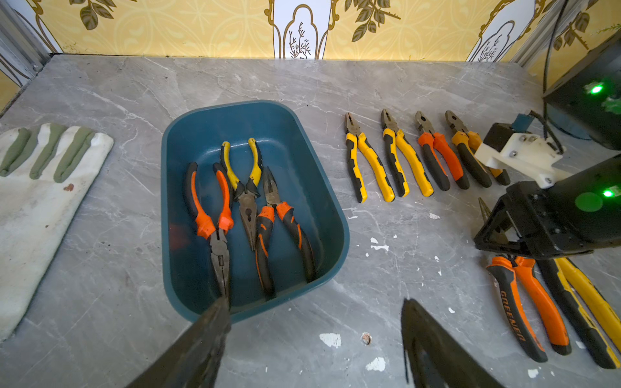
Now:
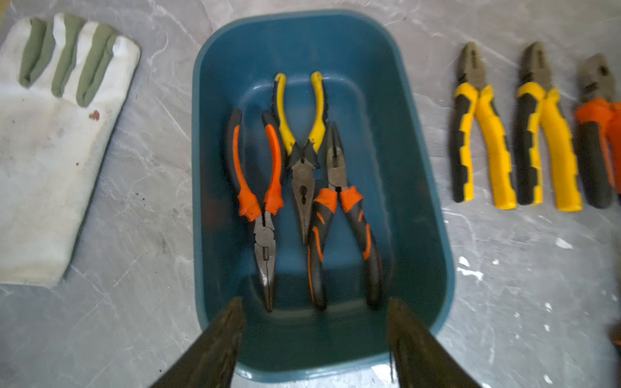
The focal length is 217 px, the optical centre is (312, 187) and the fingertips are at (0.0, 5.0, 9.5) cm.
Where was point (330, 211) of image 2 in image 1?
[269, 221]
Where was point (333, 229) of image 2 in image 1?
[274, 233]
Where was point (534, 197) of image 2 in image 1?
[405, 189]
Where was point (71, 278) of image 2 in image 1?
[23, 331]
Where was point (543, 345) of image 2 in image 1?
[441, 286]
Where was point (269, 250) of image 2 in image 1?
[223, 258]
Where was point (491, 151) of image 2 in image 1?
[373, 168]
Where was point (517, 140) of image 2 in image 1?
[388, 160]
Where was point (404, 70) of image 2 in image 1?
[303, 128]
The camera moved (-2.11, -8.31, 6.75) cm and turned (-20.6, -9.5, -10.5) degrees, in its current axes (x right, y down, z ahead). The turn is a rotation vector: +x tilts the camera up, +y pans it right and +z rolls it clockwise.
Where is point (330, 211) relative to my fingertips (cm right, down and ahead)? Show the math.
In image 1: (269, 221)
Lens distortion: small
With the camera's turn undone = (269, 221) rotated by (20.6, 9.5, 10.5) degrees = (307, 137)
Disparity in y = 137 − 211 = -74 px
Pixels from centre = 137 − 187 = -50 px
Depth = (focal length × move down − pixels from centre × move ahead) ÷ disparity = (217 × (-8.31) − (-50) × 6.75) ÷ (-74) = (-1803.27 − (-337.5)) ÷ (-74) = -1465.77 ÷ (-74) = 19.8 cm
Right of the camera = (x − centre x) × depth ÷ focal length = (330 − 312) × 19.8 ÷ 217 = 1.6 cm
Down from the camera = (y − centre y) × depth ÷ focal length = (211 − 187) × 19.8 ÷ 217 = 2.2 cm
Offset = (right, down, depth) − fingertips = (1.6, 2.2, 19.8) − (0.0, 5.0, 9.5) = (1.6, -2.8, 10.3) cm
Between the fingers? no
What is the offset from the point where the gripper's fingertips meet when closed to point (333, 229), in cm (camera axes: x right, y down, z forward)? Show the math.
In image 1: (274, 233)
Lens distortion: small
With the camera's turn undone = (274, 233) rotated by (20.6, 9.5, 10.5) degrees = (310, 150)
Disparity in y = 150 − 229 = -79 px
Pixels from centre = 150 − 187 = -37 px
Depth = (focal length × move down − pixels from centre × move ahead) ÷ disparity = (217 × (-8.31) − (-37) × 6.75) ÷ (-79) = (-1803.27 − (-249.75)) ÷ (-79) = -1553.52 ÷ (-79) = 19.7 cm
Right of the camera ≈ 1.9 cm
Down from the camera ≈ 3.5 cm
Offset = (right, down, depth) − fingertips = (1.9, 3.5, 19.7) − (0.0, 5.0, 9.5) = (1.9, -1.5, 10.2) cm
Between the fingers? no
